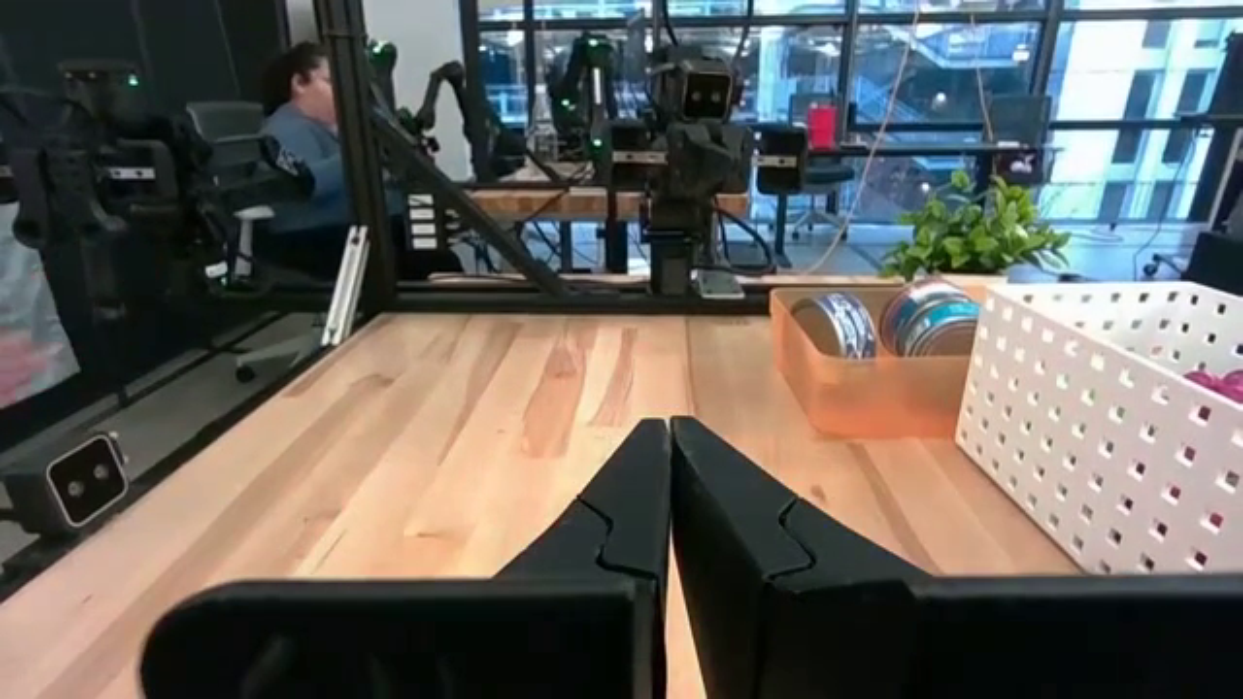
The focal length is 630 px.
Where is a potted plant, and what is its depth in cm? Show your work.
Pixel: (981, 233)
Endpoints: (970, 178), (977, 273)
Span in the image = √((977 − 970)² + (273 − 178)²) = 95 px
True span ≈ 10.1 cm
Distance = focal length × true span / span in the image = 630 × 10.1 / 95 = 67.0 cm
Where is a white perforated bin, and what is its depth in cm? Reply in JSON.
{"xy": [1102, 439], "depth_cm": 32.1}
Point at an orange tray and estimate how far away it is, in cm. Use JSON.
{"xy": [886, 397], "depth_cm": 46.3}
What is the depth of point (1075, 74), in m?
4.368
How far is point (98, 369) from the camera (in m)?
2.427
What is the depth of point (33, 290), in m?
2.166
